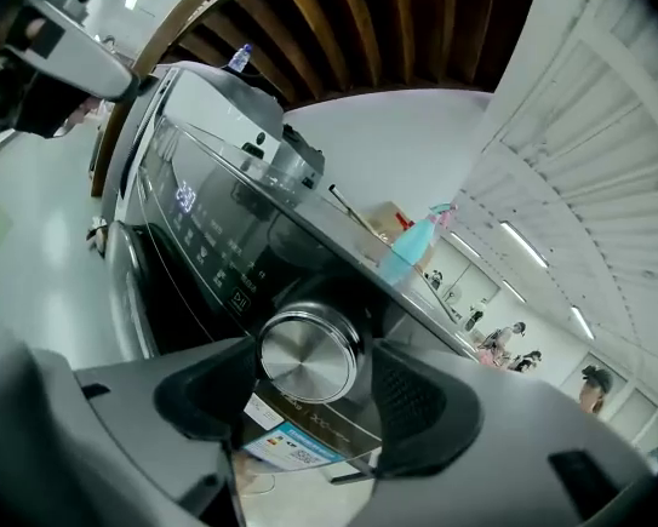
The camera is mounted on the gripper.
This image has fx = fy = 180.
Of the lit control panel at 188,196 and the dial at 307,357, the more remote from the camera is the lit control panel.
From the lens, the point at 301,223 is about 12.0 centimetres away.
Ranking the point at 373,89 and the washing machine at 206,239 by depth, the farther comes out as the point at 373,89.
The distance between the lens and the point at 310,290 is 12.1 centimetres.
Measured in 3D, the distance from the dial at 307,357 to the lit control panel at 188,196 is 17.6 centimetres.
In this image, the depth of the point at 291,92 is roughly 136.3 centimetres.
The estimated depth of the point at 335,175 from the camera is 157.0 centimetres.
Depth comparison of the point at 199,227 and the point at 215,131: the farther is the point at 215,131.
